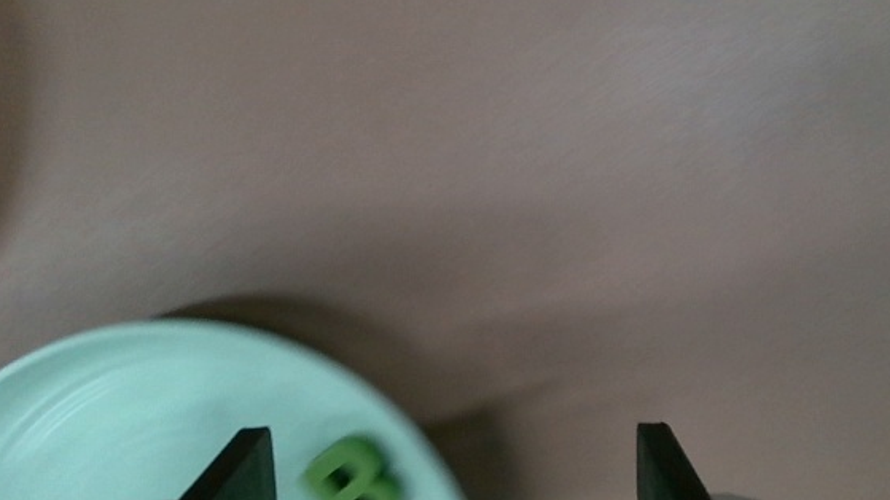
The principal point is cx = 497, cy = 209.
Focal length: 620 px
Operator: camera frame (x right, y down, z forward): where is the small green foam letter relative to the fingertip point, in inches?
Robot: (-1.5, 1.2, 1.7)
